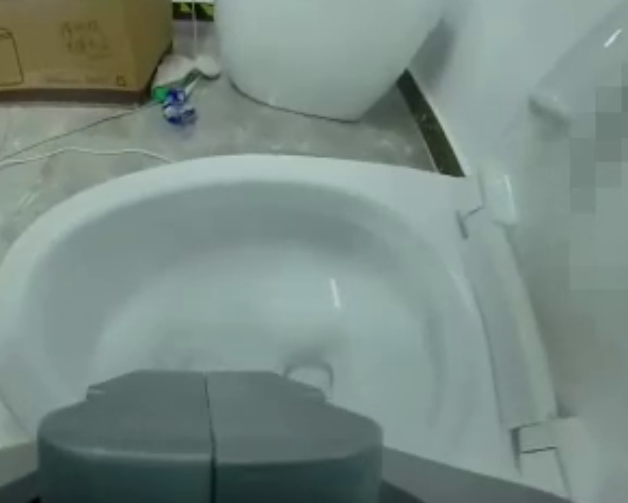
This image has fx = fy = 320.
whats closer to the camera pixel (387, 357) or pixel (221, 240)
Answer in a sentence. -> Looking at pixel (387, 357) and pixel (221, 240), the camera sits closer to pixel (221, 240).
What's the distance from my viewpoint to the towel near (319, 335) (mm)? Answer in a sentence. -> I can't spot any towel.
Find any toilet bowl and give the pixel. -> (229, 290)
